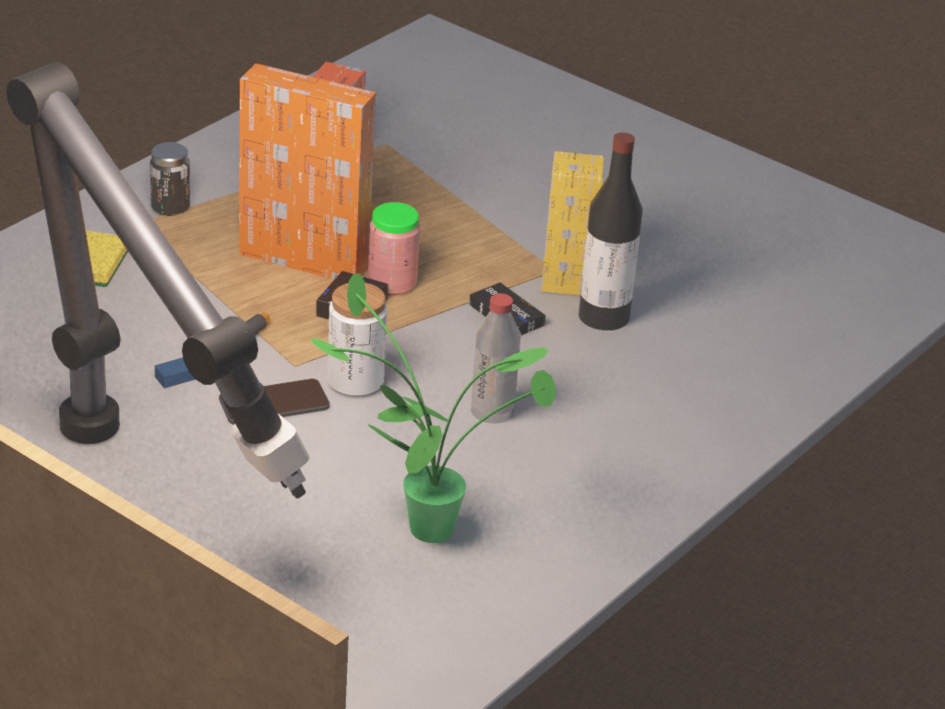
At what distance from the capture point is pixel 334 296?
316.9cm

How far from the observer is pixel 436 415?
9.721 feet

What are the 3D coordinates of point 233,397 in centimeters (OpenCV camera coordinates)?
(-28.2, 5.0, 274.6)

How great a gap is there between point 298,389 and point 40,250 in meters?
0.521

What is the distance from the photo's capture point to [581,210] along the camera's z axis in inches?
133.10

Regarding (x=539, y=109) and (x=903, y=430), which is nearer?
(x=539, y=109)

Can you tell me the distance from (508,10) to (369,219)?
7.608ft

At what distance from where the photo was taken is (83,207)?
358.6 cm

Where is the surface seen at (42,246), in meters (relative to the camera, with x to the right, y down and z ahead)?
(-0.642, -0.161, 3.489)

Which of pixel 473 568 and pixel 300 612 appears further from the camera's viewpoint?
pixel 473 568

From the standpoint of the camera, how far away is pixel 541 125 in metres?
3.882

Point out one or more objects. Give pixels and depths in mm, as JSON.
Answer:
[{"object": "box", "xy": [305, 172], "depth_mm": 3374}, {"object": "block", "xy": [172, 373], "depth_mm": 3213}]

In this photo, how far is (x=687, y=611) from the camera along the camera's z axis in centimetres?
389.4

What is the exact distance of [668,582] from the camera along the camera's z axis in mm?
3951

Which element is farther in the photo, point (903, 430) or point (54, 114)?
point (903, 430)

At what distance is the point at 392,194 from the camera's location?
3.668 m

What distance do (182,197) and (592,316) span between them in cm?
66.5

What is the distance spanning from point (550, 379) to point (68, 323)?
62.7cm
